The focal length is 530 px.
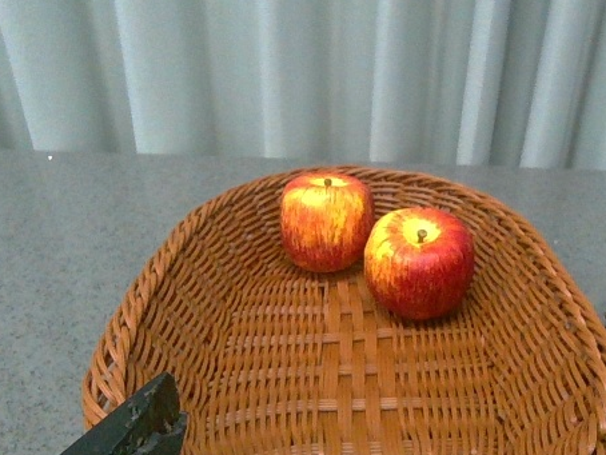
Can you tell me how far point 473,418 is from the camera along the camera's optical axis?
0.873ft

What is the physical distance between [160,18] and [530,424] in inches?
22.81

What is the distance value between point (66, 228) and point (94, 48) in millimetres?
296

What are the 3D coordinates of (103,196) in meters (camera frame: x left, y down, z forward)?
(0.206, -0.031, 0.573)

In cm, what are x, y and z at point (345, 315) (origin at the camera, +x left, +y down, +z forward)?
(-2.8, 5.9, 35.3)

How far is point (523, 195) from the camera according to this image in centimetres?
57.0

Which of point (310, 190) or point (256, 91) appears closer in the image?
point (310, 190)

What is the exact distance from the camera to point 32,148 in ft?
2.447

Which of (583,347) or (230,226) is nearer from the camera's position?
(583,347)

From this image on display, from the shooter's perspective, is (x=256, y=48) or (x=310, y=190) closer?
(x=310, y=190)

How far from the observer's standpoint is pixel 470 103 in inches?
24.77

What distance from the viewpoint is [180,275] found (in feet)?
1.058

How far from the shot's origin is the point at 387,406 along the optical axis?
0.275m

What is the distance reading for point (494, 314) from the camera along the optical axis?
32.7 centimetres

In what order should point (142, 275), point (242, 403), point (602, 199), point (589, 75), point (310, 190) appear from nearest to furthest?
point (242, 403)
point (142, 275)
point (310, 190)
point (602, 199)
point (589, 75)

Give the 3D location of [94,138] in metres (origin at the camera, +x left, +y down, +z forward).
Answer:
(0.274, -0.116, 0.732)

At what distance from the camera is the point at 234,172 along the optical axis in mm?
632

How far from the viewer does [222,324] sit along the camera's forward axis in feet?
1.101

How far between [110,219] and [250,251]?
0.190 metres

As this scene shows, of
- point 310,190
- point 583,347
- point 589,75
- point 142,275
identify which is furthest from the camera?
point 589,75

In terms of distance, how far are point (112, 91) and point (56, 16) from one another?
10.1 cm

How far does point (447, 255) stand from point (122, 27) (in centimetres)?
49.7

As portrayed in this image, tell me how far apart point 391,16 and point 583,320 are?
0.442m
